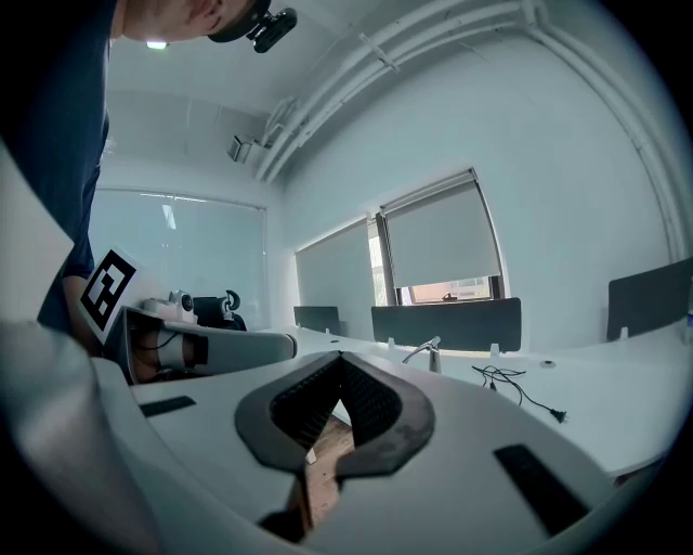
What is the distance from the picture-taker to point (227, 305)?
4.152 feet

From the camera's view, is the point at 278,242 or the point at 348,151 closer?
the point at 348,151

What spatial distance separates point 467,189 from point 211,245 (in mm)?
2402

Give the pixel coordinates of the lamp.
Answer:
(423, 349)

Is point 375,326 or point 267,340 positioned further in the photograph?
point 375,326

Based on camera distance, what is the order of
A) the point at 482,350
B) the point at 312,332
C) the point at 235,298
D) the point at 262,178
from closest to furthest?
the point at 482,350 < the point at 235,298 < the point at 312,332 < the point at 262,178

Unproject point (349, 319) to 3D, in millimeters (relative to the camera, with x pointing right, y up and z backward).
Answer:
(29, -407, -1459)

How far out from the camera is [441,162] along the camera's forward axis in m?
0.806

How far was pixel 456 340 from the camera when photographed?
2.200 ft

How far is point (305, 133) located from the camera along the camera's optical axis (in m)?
1.349

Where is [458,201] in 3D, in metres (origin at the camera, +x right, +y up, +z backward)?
(0.723, 0.473, -0.879)

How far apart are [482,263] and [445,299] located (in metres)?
0.523

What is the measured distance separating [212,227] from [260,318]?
4.003ft

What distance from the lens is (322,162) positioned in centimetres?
162.3

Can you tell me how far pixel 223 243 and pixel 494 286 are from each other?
250.9cm

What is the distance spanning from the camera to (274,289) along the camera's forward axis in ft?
6.559

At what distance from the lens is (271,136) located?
152.6 centimetres

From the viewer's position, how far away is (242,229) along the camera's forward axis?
1790 mm
